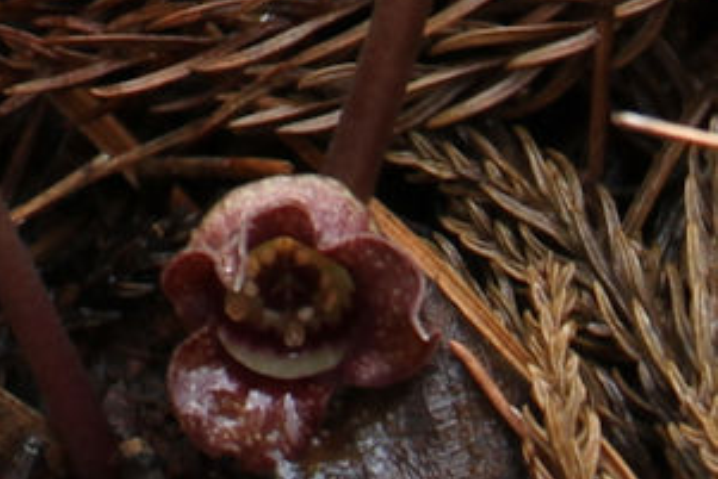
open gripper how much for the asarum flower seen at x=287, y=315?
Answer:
2 centimeters
